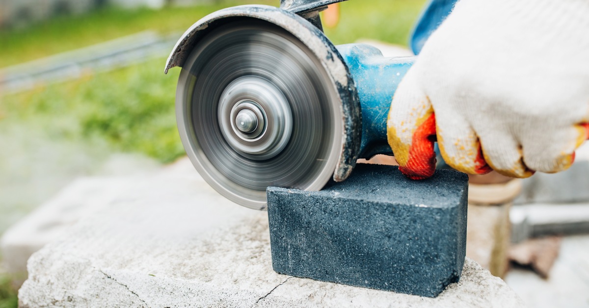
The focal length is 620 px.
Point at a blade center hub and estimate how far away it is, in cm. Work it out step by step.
Pixel: (255, 117)
Opposite edges: (239, 78), (271, 157)
Span in pixels = √((271 - 239)² + (157 - 78)²) = 85 px
Real span ≈ 5.4 cm
Distance = focal length · real span / span in pixels = 620 · 5.4 / 85 = 39.4 cm
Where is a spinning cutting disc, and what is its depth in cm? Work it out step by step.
Pixel: (257, 112)
Opposite edges: (218, 28), (292, 187)
Span in pixels = √((292 - 218)² + (187 - 28)²) = 175 px
Real span ≈ 11.2 cm
Distance = focal length · real span / span in pixels = 620 · 11.2 / 175 = 39.7 cm
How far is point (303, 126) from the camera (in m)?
0.386
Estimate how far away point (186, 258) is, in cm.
44.8
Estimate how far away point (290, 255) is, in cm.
40.6
